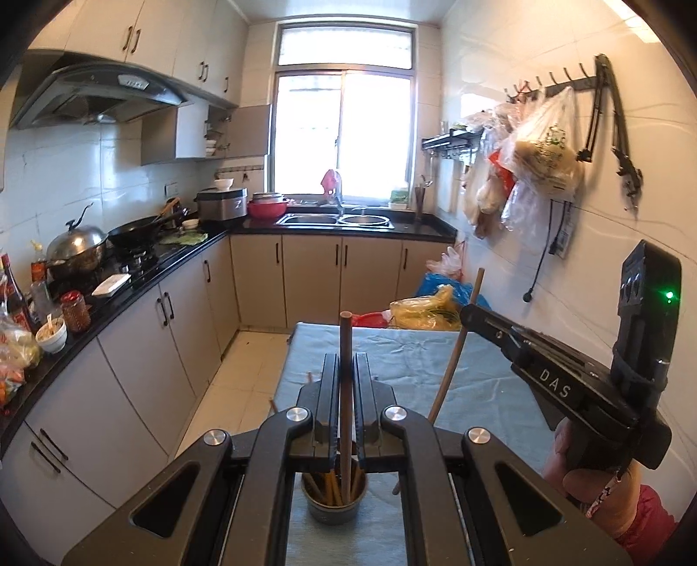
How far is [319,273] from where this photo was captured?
5.476ft

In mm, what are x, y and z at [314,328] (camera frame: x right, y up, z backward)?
(-88, -101, -731)

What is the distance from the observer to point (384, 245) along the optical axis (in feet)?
5.183

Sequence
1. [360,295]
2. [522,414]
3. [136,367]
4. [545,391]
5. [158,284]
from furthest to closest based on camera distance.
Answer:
1. [360,295]
2. [158,284]
3. [136,367]
4. [522,414]
5. [545,391]

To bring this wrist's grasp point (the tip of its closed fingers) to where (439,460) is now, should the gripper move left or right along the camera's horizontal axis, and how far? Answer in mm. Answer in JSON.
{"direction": "right", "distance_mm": 24}

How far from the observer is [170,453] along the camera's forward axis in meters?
0.846

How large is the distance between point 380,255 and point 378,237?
0.357 ft

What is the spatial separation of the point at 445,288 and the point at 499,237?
1.160 feet

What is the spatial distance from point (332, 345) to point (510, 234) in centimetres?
85.5

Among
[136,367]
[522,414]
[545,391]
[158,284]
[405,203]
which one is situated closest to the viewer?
[545,391]

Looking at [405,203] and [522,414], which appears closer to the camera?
[522,414]

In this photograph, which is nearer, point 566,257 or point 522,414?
point 522,414

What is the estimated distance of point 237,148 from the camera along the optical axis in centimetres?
177.6

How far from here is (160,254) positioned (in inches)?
41.68

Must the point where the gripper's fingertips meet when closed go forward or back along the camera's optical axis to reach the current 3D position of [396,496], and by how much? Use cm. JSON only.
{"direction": "forward", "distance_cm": 18.7}

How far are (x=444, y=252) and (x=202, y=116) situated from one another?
1.816 m

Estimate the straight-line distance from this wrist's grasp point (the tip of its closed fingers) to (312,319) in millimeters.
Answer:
1718

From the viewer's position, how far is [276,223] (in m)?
1.641

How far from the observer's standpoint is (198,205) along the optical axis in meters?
1.458

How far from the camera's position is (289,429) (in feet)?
0.234

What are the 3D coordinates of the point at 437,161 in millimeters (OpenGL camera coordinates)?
(680, 970, -1743)

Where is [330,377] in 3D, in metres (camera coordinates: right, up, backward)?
(-0.006, -0.033, -0.099)

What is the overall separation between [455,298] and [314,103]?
183.6 cm

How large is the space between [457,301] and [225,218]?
134.3 centimetres

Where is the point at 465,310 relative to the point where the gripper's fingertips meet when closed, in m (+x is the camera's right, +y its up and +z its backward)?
(0.091, 0.021, -0.058)

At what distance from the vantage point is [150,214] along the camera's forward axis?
134.7 centimetres
